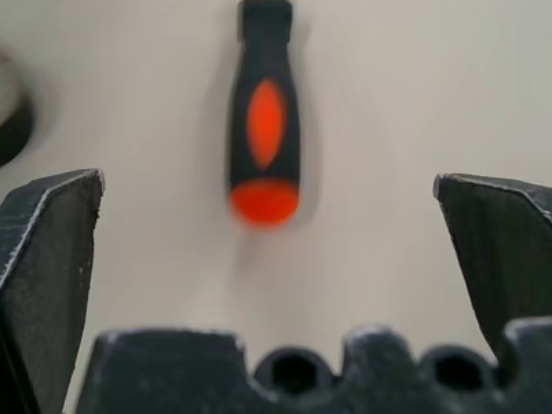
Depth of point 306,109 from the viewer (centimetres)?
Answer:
20.5 cm.
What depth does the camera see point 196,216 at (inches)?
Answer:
7.2 in.
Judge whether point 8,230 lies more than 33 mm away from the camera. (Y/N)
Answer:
Y.
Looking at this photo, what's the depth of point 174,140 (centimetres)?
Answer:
19.5 cm.
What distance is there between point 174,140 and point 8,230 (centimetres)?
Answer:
13.1 cm.
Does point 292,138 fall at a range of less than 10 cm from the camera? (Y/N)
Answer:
N.
